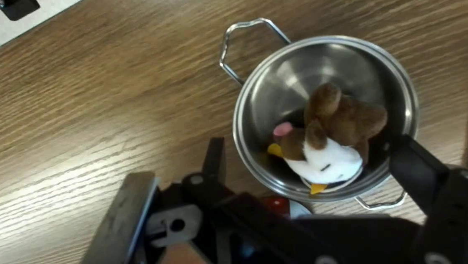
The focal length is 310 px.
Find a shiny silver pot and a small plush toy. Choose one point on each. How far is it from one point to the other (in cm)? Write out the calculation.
Shiny silver pot: at (324, 62), depth ≈ 16.7 cm
Small plush toy: at (343, 120), depth ≈ 14.9 cm
Difference across the image ≈ 3.2 cm
Depth difference = 16.7 - 14.9 = 1.8 cm
Total distance = √(difference across the image² + depth difference²) = √(3.2² + 1.8²) = 3.7 cm
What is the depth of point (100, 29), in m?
0.19
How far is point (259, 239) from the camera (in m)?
0.08
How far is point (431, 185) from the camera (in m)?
0.12
